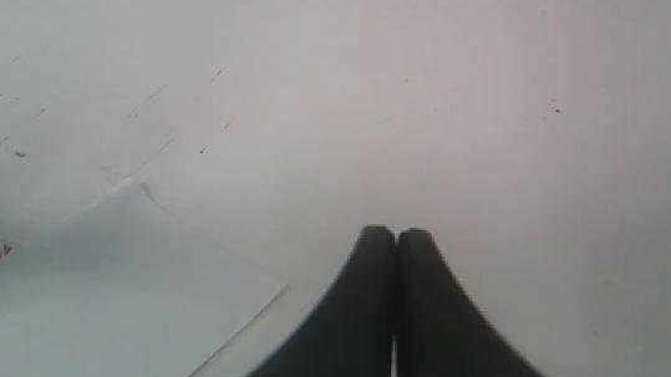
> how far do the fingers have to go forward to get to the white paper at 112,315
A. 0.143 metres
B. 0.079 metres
A
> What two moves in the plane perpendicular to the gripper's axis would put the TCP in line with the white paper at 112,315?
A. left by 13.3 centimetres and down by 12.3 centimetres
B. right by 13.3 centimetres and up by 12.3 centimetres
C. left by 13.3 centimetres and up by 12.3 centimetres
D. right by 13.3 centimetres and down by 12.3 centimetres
A
